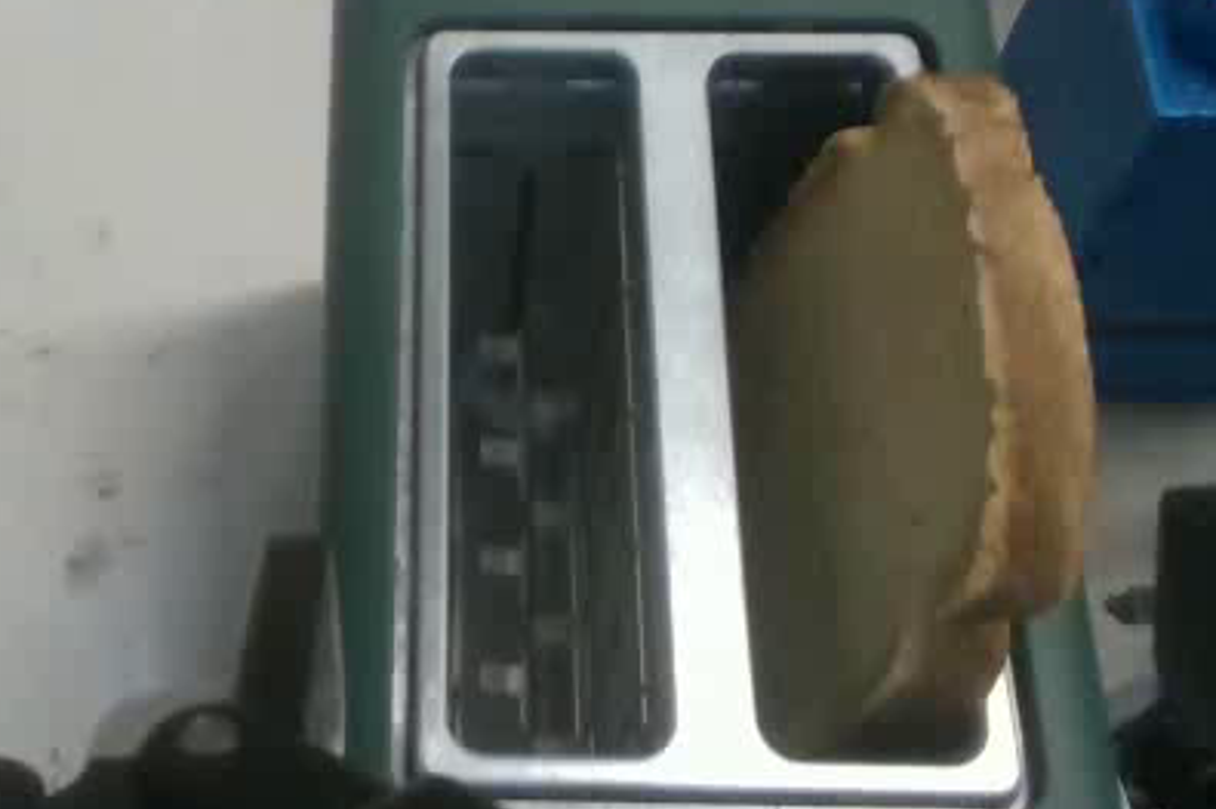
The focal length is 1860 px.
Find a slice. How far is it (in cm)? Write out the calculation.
Location: (918, 410)
Endpoints: (903, 82), (928, 758)
Size in the image = √((928 - 903)² + (758 - 82)²) = 676 px
Actual size ≈ 10.8 cm
Depth = focal length × actual size / size in the image = 1860 × 10.8 / 676 = 29.7 cm
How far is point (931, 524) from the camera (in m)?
0.280
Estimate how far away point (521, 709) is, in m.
0.324
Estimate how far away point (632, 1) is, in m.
0.355
